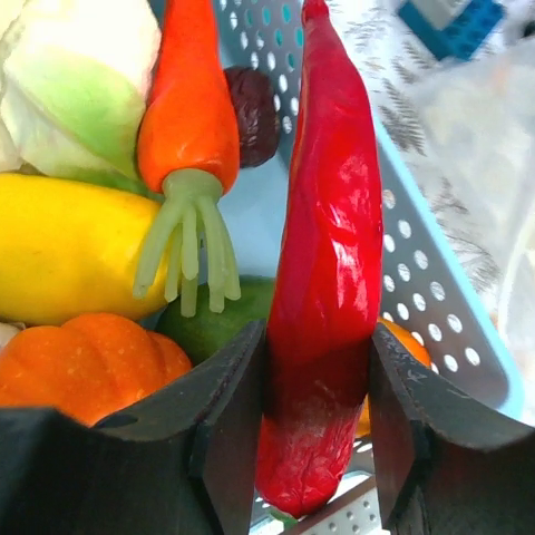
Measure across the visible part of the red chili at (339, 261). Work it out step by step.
Real size: about 2.6 cm
Endpoints: (280, 255), (380, 266)
Size in pixels = sqrt((380 - 280)^2 + (266 - 255)^2) = 101 px
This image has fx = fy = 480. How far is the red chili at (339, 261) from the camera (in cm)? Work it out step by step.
Distance from the camera = focal length * real size / size in pixels = 480 * 2.6 / 101 = 12.4 cm
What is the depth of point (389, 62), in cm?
34.7
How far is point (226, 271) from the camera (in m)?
0.22
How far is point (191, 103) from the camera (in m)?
0.22
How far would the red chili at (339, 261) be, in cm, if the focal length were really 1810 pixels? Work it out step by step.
Distance from the camera = focal length * real size / size in pixels = 1810 * 2.6 / 101 = 46.6 cm
